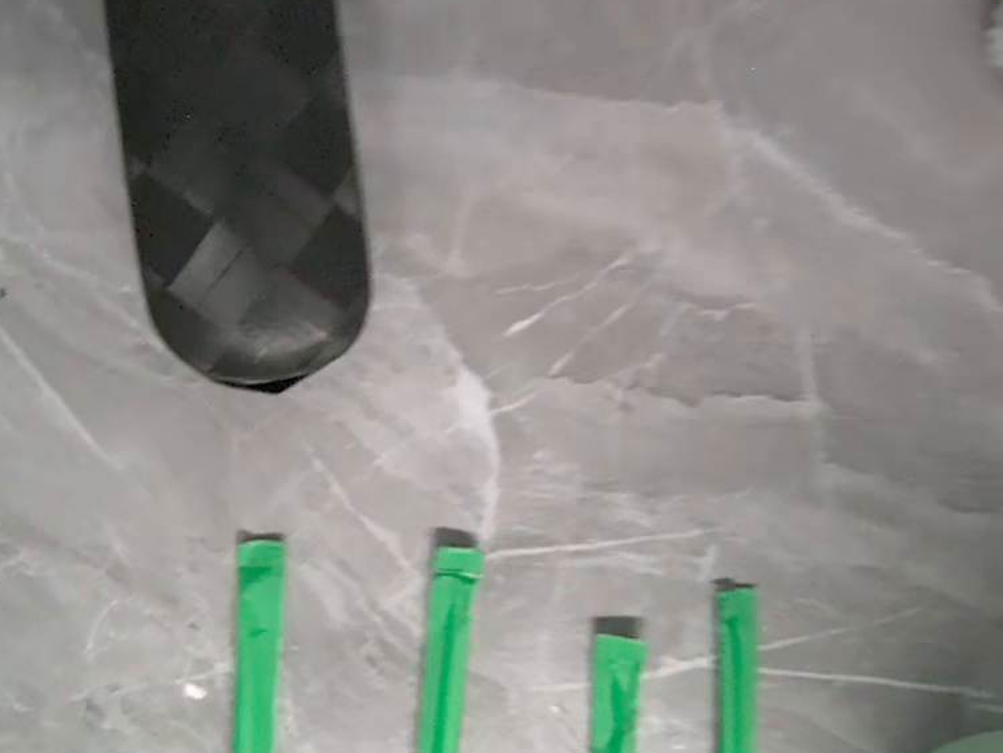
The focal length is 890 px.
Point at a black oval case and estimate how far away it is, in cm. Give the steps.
Pixel: (220, 7)
Edge pixels: (112, 61), (337, 32)
Apparent size = √((337 - 112)² + (61 - 32)²) = 227 px
Real size ≈ 5.7 cm
Depth = focal length × real size / apparent size = 890 × 5.7 / 227 = 22.3 cm
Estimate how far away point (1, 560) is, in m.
0.259
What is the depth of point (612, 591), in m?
0.262
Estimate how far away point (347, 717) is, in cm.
26.1
